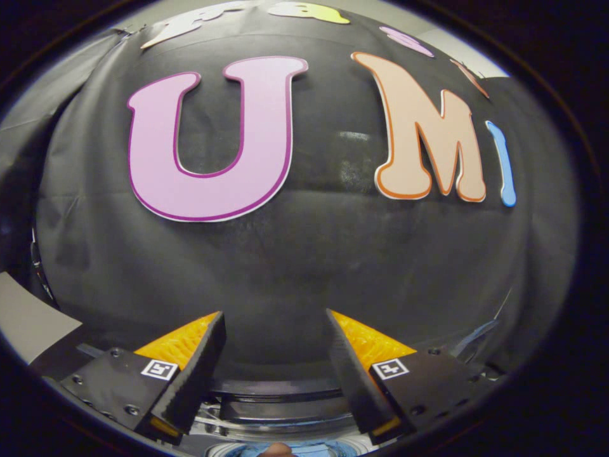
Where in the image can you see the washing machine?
[275, 387]

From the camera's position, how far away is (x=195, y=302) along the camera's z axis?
0.865 feet

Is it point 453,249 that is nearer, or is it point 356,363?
point 356,363

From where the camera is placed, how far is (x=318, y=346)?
30.4 centimetres

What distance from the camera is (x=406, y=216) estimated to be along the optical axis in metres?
0.273

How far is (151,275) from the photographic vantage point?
0.816 ft

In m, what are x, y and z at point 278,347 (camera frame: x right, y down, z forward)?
(-0.039, 0.230, 0.295)

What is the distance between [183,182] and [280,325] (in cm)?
27.6

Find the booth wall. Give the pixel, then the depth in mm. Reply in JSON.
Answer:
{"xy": [275, 254], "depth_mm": 263}

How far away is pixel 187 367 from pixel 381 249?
0.272 m

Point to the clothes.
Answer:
(313,449)

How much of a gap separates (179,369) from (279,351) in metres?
0.295

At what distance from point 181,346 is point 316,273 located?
211mm

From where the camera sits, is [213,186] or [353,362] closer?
[353,362]

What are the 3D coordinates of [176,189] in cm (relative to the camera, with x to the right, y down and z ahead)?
(-16.6, -6.2, 23.3)

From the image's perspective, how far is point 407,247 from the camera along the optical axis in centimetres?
28.3

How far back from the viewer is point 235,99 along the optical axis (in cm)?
21.9

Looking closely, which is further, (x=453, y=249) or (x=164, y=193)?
(x=453, y=249)

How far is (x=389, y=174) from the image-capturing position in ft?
0.841

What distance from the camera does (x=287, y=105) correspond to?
8.83 inches
